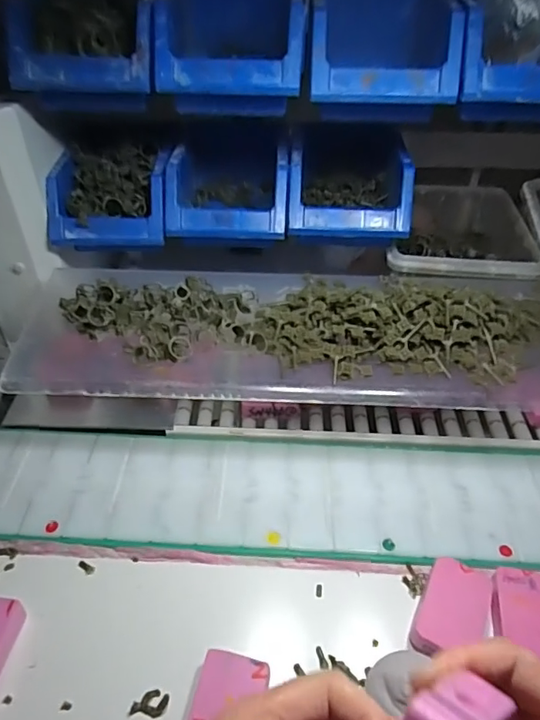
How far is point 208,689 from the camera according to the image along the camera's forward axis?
31.2cm

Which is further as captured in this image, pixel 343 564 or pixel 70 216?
pixel 70 216

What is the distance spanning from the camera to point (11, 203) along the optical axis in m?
0.52

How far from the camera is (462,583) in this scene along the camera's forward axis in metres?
0.38

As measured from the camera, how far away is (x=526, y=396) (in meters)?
0.52

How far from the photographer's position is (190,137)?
66.8cm

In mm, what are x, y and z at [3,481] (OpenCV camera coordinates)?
(-246, 113, 452)

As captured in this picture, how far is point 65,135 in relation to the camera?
578 mm

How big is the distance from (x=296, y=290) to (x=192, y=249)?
310mm

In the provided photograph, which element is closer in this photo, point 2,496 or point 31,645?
point 31,645

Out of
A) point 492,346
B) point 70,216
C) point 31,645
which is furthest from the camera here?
point 70,216

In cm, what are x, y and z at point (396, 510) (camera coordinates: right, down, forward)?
(11.1, 13.3, 43.7)

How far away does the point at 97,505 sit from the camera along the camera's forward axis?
43.5 cm

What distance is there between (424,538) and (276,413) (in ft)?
0.62

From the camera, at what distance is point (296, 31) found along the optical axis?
1.469ft

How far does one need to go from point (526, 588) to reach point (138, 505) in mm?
321

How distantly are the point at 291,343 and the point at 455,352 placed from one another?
0.462 ft

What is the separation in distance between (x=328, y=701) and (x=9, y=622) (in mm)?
264

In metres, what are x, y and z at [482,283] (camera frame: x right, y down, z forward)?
(0.216, -0.075, 0.535)

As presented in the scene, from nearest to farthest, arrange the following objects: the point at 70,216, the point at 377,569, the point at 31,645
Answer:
the point at 31,645
the point at 377,569
the point at 70,216

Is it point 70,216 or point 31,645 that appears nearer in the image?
point 31,645

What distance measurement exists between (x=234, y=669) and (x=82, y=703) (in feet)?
0.36

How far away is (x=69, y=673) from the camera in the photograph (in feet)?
1.10
